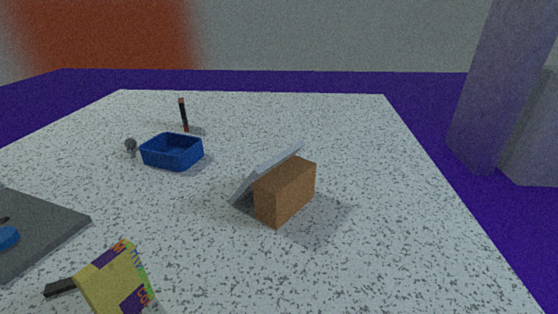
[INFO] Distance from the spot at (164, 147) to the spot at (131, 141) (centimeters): 6 centimetres
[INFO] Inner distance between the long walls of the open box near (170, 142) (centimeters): 6 centimetres
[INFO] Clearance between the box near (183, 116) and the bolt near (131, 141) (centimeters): 8 centimetres
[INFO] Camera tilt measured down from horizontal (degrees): 31°
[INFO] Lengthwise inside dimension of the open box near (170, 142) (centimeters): 7 centimetres
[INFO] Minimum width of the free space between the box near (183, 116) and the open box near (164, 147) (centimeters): 5 centimetres
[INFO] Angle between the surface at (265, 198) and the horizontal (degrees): 90°
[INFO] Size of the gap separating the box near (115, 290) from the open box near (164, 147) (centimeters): 19 centimetres
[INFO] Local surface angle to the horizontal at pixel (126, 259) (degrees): 90°
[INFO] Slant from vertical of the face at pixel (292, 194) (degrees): 0°
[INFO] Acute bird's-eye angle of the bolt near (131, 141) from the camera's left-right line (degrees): 69°
